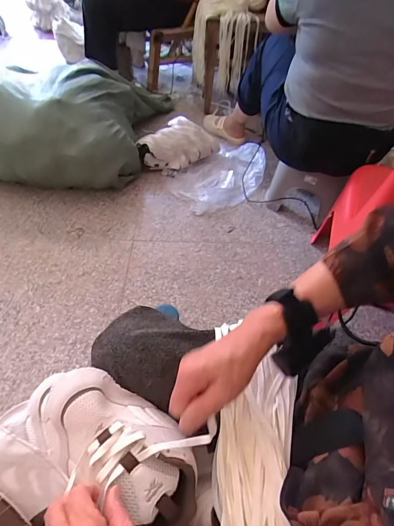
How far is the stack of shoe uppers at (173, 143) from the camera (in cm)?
135.0
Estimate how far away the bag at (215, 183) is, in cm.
130.7
